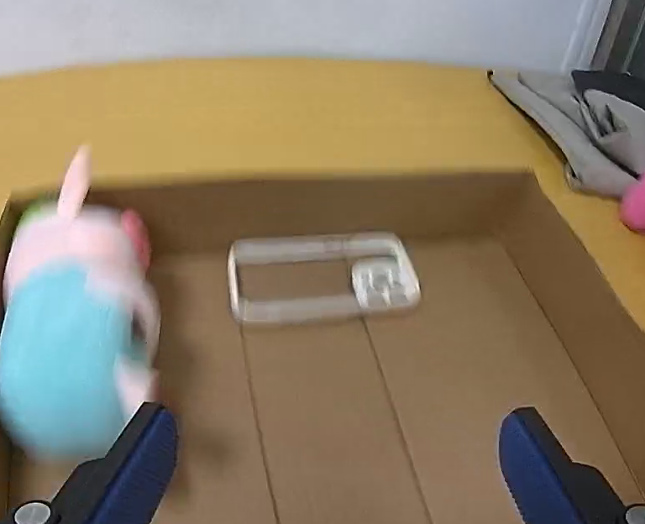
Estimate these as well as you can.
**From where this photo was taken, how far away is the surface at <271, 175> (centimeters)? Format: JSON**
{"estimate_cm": 39.1}

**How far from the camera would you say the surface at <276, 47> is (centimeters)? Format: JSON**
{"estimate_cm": 80.1}

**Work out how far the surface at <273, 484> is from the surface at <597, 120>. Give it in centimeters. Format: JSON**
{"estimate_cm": 68.6}

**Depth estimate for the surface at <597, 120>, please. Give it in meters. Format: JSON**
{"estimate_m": 0.681}

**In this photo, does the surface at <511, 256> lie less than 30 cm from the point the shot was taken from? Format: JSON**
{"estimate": false}

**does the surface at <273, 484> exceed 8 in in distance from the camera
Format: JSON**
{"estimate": true}

